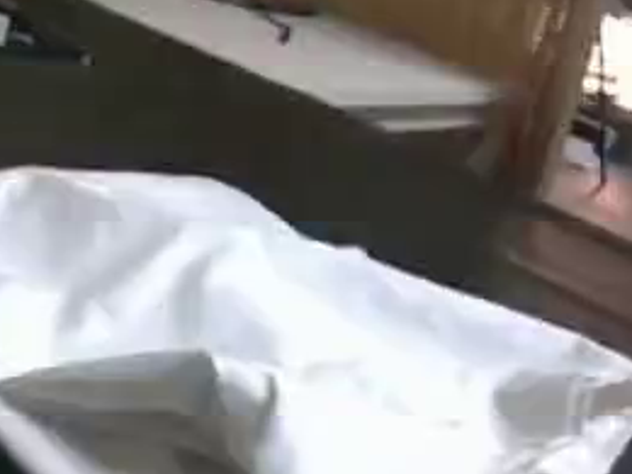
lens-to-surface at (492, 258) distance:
54.0 cm
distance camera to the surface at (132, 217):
37.2 cm
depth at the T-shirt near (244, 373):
23.2 cm
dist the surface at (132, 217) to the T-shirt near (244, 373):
16.1 cm
